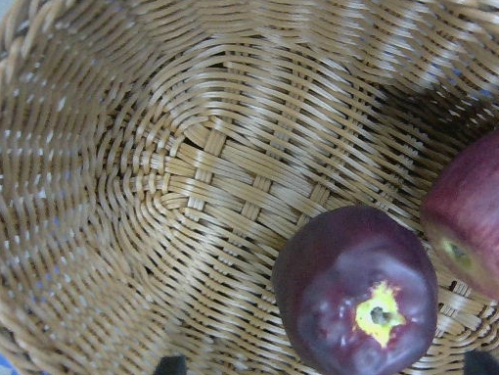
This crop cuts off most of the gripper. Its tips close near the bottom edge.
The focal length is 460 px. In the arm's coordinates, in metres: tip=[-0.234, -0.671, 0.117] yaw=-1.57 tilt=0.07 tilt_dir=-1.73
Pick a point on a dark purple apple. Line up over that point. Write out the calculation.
Dark purple apple: pixel (355, 278)
Spot straight below the gripper: (315, 339)
Error right in the image: about 0.016 m
Error up in the image: about 0.025 m
Image right, in the arm's axes = (cos(yaw), sin(yaw)) = (cos(-1.57), sin(-1.57)) = (0.001, -1.000)
Image up, in the arm's axes = (-sin(yaw), cos(yaw)) = (1.000, 0.001)
Move = error right * image right + error up * image up = 0.016 * (0.001, -1.000) + 0.025 * (1.000, 0.001) = (0.025, -0.016) m
Target = tip + move = (-0.234, -0.671) + (0.025, -0.016) = (-0.209, -0.687) m
Distance to move = sqrt(0.025^2 + (-0.016)^2) = 0.030 m
Lined up to begin with (within 0.02 m)? 0.030 >= 0.02, so no
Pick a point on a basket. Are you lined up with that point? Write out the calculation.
Basket: pixel (172, 114)
Spot straight below the gripper: (315, 339)
Error right in the image: about -0.064 m
Error up in the image: about 0.094 m
Image right, in the arm's axes = (cos(yaw), sin(yaw)) = (cos(-1.57), sin(-1.57)) = (0.001, -1.000)
Image up, in the arm's axes = (-sin(yaw), cos(yaw)) = (1.000, 0.001)
Move = error right * image right + error up * image up = -0.064 * (0.001, -1.000) + 0.094 * (1.000, 0.001) = (0.094, 0.064) m
Target = tip + move = (-0.234, -0.671) + (0.094, 0.064) = (-0.140, -0.607) m
Distance to move = sqrt(0.094^2 + 0.064^2) = 0.114 m
Lined up (within 0.02 m)? 0.114 >= 0.02, so no
